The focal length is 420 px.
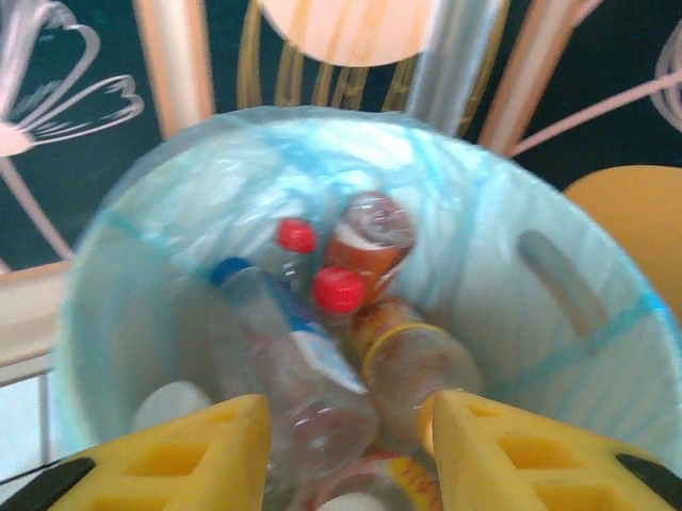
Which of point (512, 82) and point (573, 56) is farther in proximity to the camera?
point (512, 82)

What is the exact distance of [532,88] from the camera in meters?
0.361

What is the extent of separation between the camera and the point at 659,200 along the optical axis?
29.7cm

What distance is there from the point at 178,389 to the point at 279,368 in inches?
1.91

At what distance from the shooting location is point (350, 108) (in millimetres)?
425

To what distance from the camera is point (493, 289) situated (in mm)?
290

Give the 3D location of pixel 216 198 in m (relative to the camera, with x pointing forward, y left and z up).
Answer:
(0.249, 0.073, 0.036)

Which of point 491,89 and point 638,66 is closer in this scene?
point 638,66

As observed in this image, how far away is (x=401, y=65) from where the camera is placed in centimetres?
41.6

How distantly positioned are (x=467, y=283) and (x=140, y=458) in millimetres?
274

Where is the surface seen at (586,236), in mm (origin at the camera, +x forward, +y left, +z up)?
(231, -136, 13)

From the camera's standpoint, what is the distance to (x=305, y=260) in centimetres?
30.7

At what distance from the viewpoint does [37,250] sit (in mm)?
383

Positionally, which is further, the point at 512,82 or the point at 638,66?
the point at 512,82

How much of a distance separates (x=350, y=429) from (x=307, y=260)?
14.2 cm

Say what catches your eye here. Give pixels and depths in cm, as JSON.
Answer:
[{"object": "bin", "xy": [575, 287], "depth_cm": 23.9}]

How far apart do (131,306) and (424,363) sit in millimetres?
160

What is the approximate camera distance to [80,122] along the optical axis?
32.3 centimetres
